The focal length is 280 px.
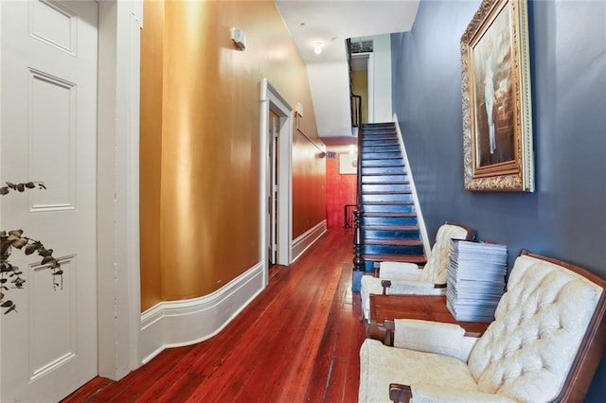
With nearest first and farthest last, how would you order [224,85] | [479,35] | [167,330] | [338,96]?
[479,35]
[167,330]
[224,85]
[338,96]

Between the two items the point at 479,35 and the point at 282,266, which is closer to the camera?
the point at 479,35

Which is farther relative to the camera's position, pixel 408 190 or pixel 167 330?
pixel 408 190

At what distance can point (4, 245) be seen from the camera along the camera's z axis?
0.77m

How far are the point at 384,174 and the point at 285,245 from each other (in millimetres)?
2095

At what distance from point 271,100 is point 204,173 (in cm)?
189

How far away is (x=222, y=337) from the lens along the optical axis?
2.23 m

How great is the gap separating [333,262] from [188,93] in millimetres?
3359

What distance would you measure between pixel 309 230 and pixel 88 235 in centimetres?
450

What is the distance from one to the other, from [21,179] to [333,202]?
27.4ft

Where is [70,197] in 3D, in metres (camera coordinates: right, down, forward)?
(-1.30, -0.02, 1.57)

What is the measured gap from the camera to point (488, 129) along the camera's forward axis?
5.41 ft

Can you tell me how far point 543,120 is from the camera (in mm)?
1236

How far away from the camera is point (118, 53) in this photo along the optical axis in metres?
1.67

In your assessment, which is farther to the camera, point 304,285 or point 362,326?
point 304,285

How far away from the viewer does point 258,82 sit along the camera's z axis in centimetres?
326

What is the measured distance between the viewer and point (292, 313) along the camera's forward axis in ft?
8.84

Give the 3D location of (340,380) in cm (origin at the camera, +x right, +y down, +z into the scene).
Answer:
(23, 110, 172)

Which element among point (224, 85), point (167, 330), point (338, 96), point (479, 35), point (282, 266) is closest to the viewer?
point (479, 35)

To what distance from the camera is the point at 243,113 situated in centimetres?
286

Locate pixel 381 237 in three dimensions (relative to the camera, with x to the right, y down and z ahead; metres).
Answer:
(1.02, 0.48, 3.69)

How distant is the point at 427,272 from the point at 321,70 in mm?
4878

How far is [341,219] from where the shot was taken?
9.33 meters
